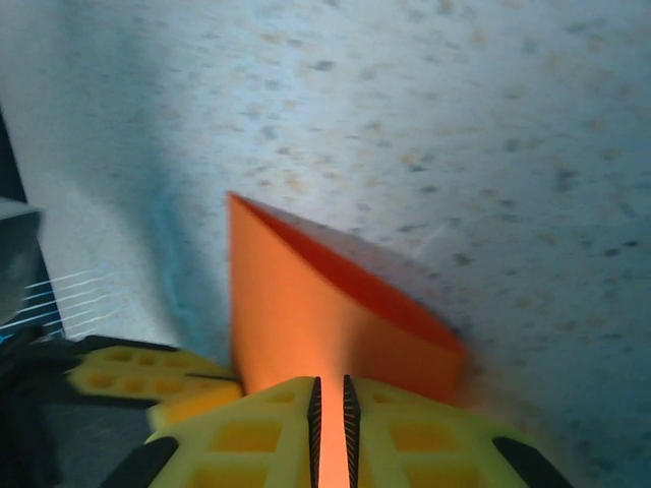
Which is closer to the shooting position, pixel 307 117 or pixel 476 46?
pixel 476 46

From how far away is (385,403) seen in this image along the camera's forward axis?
0.246 feet

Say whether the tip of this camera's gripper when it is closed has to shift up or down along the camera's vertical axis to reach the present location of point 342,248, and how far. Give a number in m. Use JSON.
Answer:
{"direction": "up", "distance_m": 0.034}

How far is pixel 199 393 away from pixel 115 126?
0.146 m

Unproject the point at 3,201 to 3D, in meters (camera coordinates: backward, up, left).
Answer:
(-0.142, 0.017, 0.116)

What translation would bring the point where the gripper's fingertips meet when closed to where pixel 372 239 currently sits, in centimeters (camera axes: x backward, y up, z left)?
(0.0, 3.7, -0.9)

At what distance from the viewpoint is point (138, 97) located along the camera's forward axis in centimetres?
17.4

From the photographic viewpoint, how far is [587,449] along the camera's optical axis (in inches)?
2.70

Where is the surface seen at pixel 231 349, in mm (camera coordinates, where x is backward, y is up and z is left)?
(-169, -43, 41)

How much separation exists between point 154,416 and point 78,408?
2.4 centimetres

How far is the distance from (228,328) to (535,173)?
135mm

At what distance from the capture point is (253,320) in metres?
0.145

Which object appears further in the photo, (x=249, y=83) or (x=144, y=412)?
(x=144, y=412)

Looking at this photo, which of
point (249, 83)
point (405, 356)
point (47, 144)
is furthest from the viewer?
point (47, 144)

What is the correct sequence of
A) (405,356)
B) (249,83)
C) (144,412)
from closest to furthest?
(405,356)
(249,83)
(144,412)

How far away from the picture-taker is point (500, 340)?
7.5 cm

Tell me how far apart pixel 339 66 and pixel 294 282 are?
2.35 inches

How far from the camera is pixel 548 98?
6.0 centimetres

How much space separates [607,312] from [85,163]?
0.307 meters

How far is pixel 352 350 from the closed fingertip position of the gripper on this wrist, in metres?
0.014

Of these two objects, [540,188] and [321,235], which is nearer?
[540,188]

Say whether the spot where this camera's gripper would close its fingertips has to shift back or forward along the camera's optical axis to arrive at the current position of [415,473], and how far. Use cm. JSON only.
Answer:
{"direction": "back", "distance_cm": 3.7}

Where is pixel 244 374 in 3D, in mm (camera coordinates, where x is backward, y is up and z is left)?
(-163, -52, 34)

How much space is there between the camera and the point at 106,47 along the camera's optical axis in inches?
7.45

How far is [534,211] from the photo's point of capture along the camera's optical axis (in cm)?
6.5

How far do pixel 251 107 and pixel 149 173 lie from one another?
0.097m

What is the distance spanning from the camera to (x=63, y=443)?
131 mm
